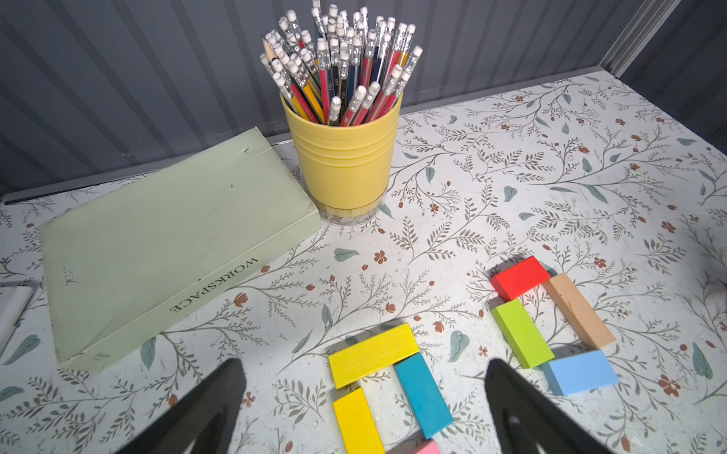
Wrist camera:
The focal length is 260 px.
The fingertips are 19 centimetres off the table.
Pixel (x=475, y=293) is 0 centimetres above the table.
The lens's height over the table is 30 centimetres.
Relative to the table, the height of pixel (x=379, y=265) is 0 centimetres.
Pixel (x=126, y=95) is 9 centimetres above the table.
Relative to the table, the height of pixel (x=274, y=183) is 4 centimetres.
